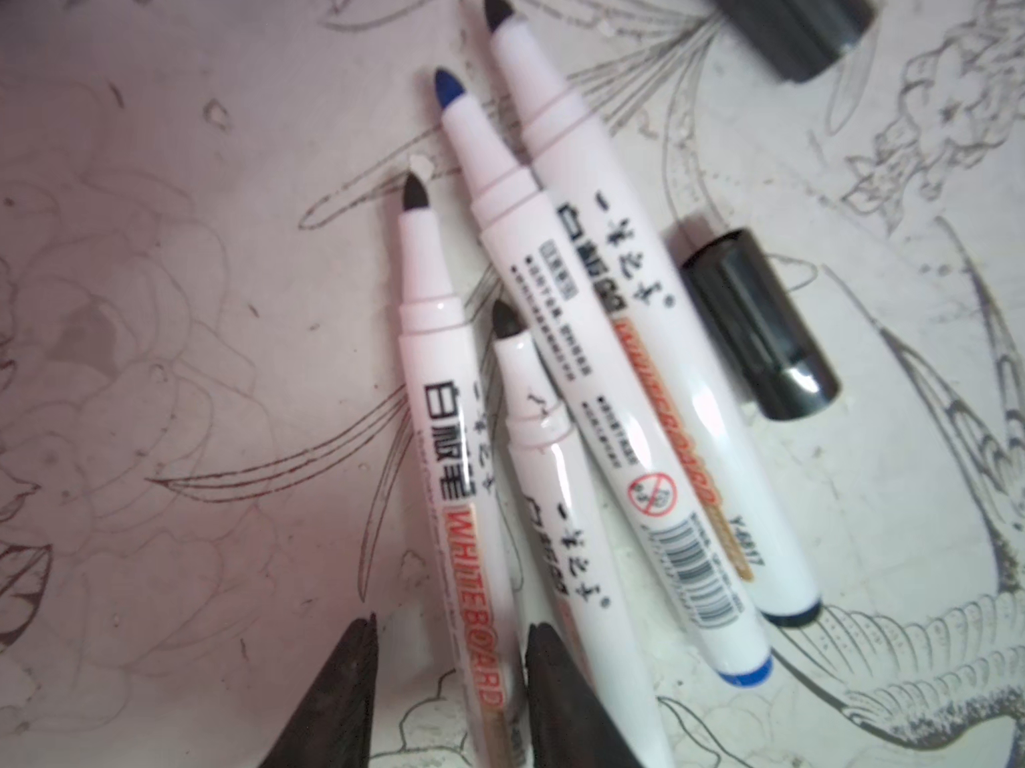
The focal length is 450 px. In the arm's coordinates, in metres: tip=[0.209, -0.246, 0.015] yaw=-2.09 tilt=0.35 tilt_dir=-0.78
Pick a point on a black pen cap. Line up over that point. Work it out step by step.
Black pen cap: at (757, 327)
Spot straight below the gripper: (455, 647)
Gap right in the image ~ 0.057 m
Gap up in the image ~ 0.062 m
Image right, in the arm's axes = (cos(yaw), sin(yaw)) = (cos(-2.09), sin(-2.09)) = (-0.496, -0.868)
Image up, in the arm's axes = (-sin(yaw), cos(yaw)) = (0.868, -0.496)
Move = gap right * image right + gap up * image up = 0.057 * (-0.496, -0.868) + 0.062 * (0.868, -0.496) = (0.026, -0.080) m
Target = tip + move = (0.209, -0.246) + (0.026, -0.080) = (0.235, -0.326) m
Distance to move = sqrt(0.026**2 + (-0.080)**2) = 0.084 m
Lined up already (within 0.02 m)? 0.084 >= 0.02, so no
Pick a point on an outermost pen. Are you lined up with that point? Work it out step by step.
Outermost pen: at (444, 445)
Spot straight below the gripper: (455, 647)
Gap right in the image ~ -0.001 m
Gap up in the image ~ 0.043 m
Image right, in the arm's axes = (cos(yaw), sin(yaw)) = (cos(-2.09), sin(-2.09)) = (-0.496, -0.868)
Image up, in the arm's axes = (-sin(yaw), cos(yaw)) = (0.868, -0.496)
Move = gap right * image right + gap up * image up = -0.001 * (-0.496, -0.868) + 0.043 * (0.868, -0.496) = (0.038, -0.020) m
Target = tip + move = (0.209, -0.246) + (0.038, -0.020) = (0.247, -0.266) m
Distance to move = sqrt(0.038**2 + (-0.020)**2) = 0.043 m
Lined up (within 0.02 m)? 0.043 >= 0.02, so no
